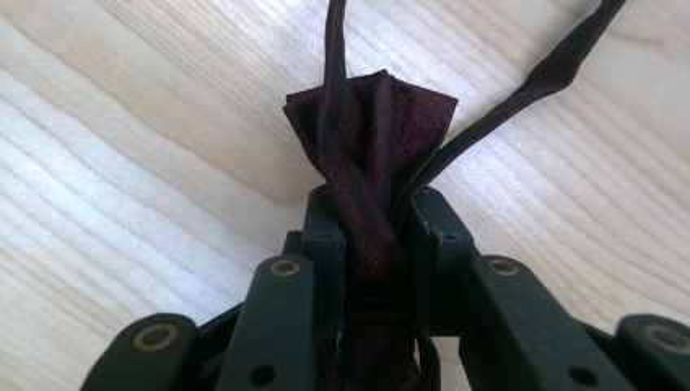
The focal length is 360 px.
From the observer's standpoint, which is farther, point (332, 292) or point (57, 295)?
point (57, 295)

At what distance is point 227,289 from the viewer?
11.4 centimetres

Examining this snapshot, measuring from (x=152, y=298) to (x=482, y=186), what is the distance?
112 millimetres

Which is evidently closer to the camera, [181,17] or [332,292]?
[332,292]

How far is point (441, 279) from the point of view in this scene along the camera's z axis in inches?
2.97

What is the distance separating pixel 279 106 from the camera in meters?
0.105

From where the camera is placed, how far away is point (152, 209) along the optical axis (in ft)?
0.356

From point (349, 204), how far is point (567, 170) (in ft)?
0.248

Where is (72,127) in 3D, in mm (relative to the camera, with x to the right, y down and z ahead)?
(-80, -20, 104)

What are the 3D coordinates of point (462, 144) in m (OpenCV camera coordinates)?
(0.031, -0.013, 0.093)

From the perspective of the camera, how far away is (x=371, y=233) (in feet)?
0.274

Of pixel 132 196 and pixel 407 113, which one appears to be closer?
pixel 407 113

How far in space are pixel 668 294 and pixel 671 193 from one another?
35mm

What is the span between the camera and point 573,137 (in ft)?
0.360

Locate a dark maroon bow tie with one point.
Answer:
(370, 139)

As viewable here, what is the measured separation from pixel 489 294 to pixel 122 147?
0.106m

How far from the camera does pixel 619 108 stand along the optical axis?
0.109m

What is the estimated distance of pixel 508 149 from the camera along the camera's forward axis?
109 mm
